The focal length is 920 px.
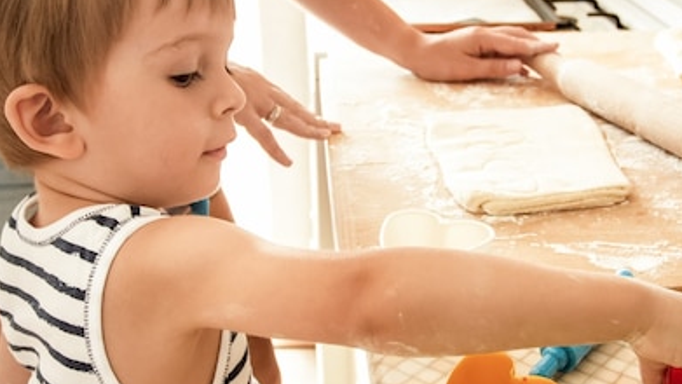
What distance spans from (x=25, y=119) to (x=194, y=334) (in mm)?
194

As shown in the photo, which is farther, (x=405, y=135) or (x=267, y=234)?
(x=267, y=234)

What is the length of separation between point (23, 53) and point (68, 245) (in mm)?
137

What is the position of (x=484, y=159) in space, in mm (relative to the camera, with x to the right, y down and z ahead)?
(169, -38, 1082)

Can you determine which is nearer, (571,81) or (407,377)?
(407,377)

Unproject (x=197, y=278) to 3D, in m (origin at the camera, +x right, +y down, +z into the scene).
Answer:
(-0.09, 0.05, 0.60)

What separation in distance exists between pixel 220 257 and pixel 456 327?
16 centimetres

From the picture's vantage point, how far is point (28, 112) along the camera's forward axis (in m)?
0.67

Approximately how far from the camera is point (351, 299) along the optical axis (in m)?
0.58

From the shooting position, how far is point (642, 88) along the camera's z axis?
1189 mm

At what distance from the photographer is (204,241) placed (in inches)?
23.6

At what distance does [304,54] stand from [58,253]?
4.36 ft

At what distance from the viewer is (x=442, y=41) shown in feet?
4.47

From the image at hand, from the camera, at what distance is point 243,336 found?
2.48ft

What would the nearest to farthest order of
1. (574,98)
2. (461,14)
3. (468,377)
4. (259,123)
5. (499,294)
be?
(499,294) → (468,377) → (259,123) → (574,98) → (461,14)

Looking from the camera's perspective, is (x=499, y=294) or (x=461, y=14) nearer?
(x=499, y=294)

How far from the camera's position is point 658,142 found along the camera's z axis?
1.11 meters

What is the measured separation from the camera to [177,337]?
635 mm

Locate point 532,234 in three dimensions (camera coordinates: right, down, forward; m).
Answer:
(0.20, 0.04, 0.95)

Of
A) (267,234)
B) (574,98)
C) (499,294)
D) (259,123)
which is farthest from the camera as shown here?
(267,234)

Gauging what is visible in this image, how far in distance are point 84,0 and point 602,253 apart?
1.81ft

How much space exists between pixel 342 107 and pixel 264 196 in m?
0.99

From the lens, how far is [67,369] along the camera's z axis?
2.23 feet
